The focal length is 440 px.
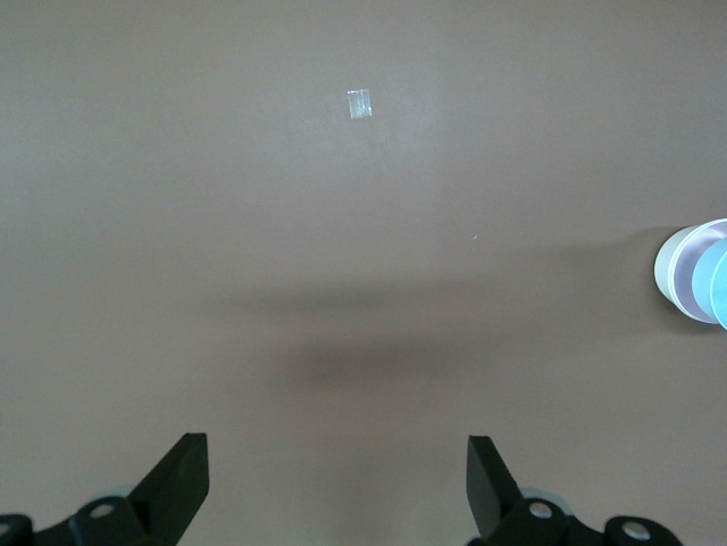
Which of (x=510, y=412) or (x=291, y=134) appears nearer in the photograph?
(x=291, y=134)

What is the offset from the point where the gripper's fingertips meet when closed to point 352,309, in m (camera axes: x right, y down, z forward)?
(-0.007, -0.023, 0.378)

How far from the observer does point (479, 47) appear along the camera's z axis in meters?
0.481

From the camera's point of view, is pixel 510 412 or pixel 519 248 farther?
pixel 510 412

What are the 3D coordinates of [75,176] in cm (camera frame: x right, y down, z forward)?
(-34.1, -11.8, 51.0)

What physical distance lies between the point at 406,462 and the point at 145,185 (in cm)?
47.5

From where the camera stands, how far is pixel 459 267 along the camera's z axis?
1.744 ft

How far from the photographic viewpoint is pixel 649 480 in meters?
0.587

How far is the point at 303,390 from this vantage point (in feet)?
1.849

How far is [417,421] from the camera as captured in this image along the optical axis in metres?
0.571

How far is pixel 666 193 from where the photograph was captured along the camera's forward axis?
0.513 m

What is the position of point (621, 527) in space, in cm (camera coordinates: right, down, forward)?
(5.7, 5.5, 9.7)

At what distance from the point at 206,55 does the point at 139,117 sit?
104 millimetres

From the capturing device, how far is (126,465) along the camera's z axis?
0.586m

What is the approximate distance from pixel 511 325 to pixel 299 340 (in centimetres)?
26.5

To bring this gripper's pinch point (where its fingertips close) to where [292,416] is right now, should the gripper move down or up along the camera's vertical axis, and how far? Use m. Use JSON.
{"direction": "down", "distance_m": 0.118}

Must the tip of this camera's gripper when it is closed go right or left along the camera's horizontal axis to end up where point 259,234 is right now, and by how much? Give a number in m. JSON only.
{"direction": "left", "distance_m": 0.117}

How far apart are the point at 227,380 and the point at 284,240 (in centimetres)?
19.6

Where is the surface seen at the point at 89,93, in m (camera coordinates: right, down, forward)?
(-0.313, -0.207, 0.491)

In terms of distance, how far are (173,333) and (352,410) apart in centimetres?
24.6

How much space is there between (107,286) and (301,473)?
34.6 centimetres

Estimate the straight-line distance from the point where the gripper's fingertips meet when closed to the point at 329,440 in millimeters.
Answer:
442

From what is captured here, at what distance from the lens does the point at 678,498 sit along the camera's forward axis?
0.592 metres

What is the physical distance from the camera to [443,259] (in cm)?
52.9
